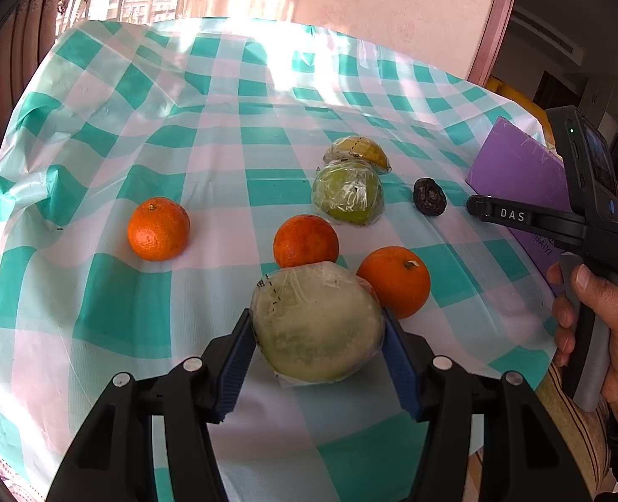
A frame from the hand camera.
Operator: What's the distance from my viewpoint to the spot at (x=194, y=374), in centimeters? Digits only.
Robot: 7.1
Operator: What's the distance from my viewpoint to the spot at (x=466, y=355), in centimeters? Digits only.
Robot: 13.8
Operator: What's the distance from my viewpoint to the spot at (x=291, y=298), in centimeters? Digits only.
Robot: 11.1
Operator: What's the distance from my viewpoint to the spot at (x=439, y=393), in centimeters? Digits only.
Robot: 6.4
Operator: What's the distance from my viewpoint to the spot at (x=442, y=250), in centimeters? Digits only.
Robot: 20.6
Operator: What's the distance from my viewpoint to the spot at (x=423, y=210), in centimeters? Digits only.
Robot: 22.9
